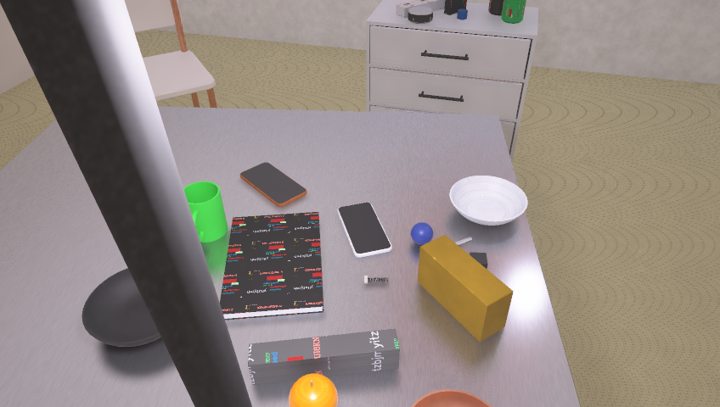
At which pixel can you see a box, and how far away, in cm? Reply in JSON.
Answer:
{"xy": [323, 356], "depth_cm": 69.9}

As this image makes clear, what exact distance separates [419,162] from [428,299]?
397 mm

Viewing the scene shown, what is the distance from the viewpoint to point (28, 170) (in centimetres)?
113.8

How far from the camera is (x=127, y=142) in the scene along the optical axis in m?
0.25

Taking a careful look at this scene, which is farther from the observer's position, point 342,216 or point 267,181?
point 267,181

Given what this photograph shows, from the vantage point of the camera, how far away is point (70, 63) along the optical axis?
21.5 cm

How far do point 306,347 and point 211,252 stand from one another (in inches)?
12.11

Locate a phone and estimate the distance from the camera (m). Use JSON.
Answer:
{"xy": [363, 230], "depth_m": 0.959}

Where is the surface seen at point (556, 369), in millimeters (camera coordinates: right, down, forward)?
(273, 230, 733)

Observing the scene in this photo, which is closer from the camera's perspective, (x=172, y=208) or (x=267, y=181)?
(x=172, y=208)

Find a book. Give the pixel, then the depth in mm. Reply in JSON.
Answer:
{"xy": [272, 267], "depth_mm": 876}

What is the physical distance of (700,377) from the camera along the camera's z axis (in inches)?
61.96

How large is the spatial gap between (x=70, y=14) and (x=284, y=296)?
2.162 feet

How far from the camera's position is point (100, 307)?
2.634ft

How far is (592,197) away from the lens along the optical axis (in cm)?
228.3

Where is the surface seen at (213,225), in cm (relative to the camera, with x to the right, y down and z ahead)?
(-25.9, 3.8, 93.3)

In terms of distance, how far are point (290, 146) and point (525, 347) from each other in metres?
0.69

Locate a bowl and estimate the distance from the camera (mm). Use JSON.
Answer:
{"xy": [488, 199], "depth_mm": 1034}

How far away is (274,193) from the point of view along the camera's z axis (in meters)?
1.05

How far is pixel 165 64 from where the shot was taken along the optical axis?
231.9 cm

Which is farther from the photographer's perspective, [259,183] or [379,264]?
[259,183]
